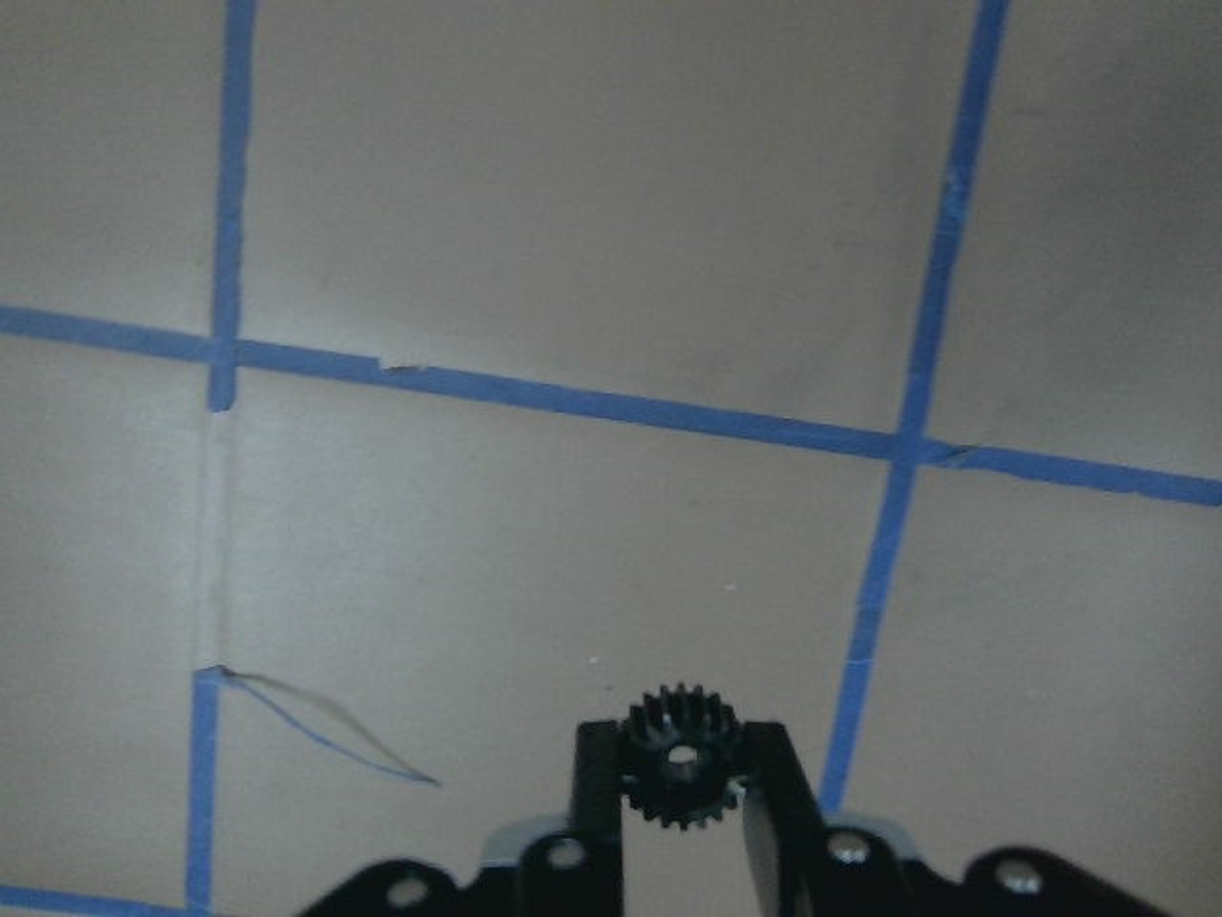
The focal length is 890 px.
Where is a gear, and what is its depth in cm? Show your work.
Position in the image: (669, 755)
Edges: (681, 682), (681, 828)
Apparent size = 828 − 682 = 146 px
Real size ≈ 2.2 cm
Depth = focal length × real size ÷ apparent size = 890 × 2.2 ÷ 146 = 13.4 cm
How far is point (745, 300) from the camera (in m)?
0.31
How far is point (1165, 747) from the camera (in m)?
0.35
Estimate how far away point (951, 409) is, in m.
0.32
